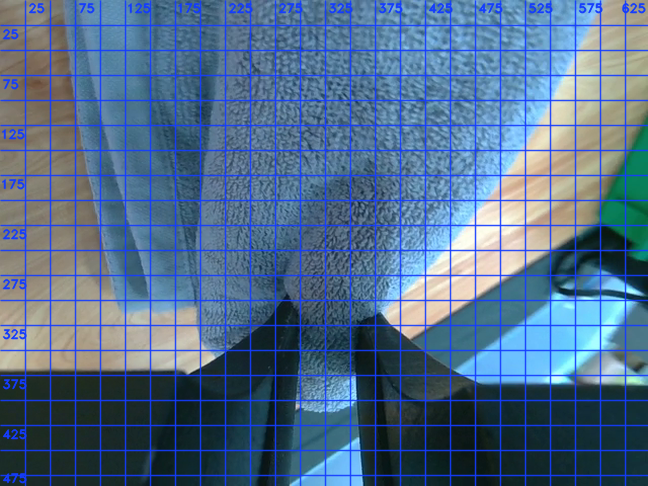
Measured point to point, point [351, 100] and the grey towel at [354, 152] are 0.5 inches apart.
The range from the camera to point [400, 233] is 4.3 inches.
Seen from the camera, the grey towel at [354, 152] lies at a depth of 4.1 inches.
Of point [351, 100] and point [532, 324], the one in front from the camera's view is point [351, 100].
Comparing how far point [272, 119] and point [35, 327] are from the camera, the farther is point [35, 327].
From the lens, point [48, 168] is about 4.9 inches away.
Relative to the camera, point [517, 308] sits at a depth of 17.8 inches.
